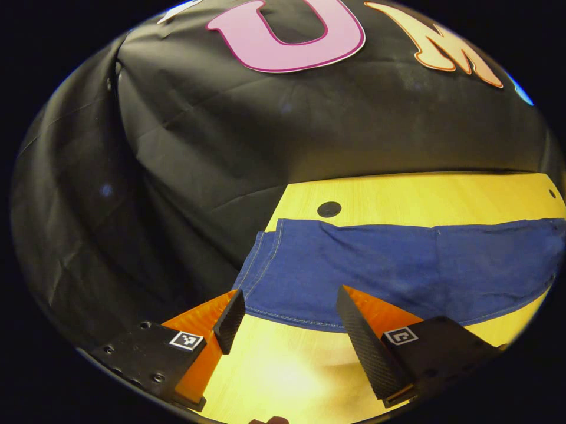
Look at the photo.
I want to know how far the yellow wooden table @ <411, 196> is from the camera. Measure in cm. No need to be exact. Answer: Around 36 cm
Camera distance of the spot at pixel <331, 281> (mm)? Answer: Around 268 mm
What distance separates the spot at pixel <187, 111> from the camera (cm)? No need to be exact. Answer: Around 41 cm
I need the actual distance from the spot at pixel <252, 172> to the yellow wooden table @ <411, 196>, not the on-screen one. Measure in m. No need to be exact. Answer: Around 0.43 m
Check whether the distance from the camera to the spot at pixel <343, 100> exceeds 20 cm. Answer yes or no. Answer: Yes
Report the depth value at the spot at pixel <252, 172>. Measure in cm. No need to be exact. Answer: Around 53 cm
